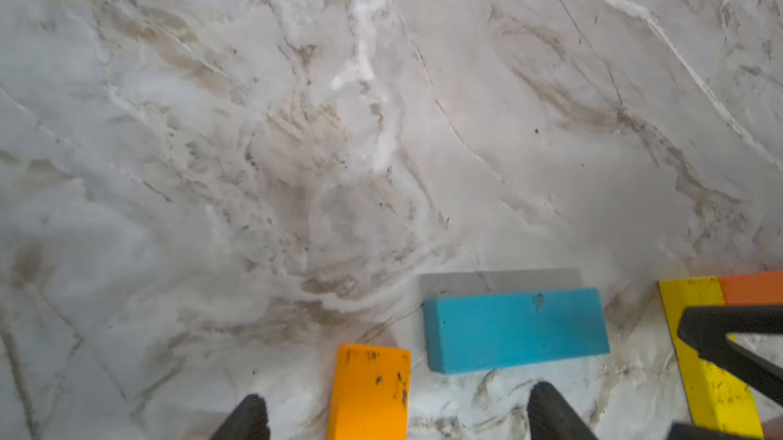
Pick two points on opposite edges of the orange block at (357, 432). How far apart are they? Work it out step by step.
Real size ≈ 3.0 cm
Edges: (328, 431), (405, 436)
Size in the image = √((405 − 328)² + (436 − 431)²) = 77 px
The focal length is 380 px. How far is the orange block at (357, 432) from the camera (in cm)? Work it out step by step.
Distance = focal length × real size / size in the image = 380 × 3.0 / 77 = 14.8 cm
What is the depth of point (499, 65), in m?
0.232
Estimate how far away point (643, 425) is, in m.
0.194
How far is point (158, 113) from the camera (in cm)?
16.6
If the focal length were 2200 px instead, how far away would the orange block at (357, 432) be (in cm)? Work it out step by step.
Distance = focal length × real size / size in the image = 2200 × 3.0 / 77 = 85.7 cm
